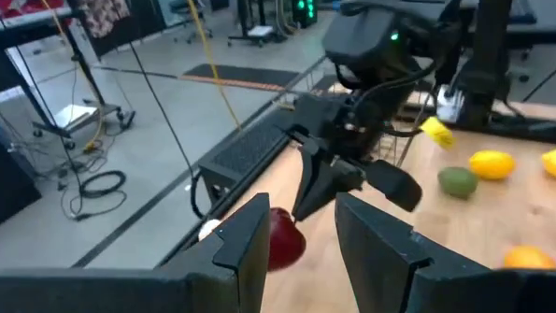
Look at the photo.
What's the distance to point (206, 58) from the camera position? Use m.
4.125 meters
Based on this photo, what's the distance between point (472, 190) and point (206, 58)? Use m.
4.096 meters
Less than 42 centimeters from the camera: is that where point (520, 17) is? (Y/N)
N
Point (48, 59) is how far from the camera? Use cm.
379.3 centimeters
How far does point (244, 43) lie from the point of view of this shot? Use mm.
4513 millimeters
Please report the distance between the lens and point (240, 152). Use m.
1.199 meters
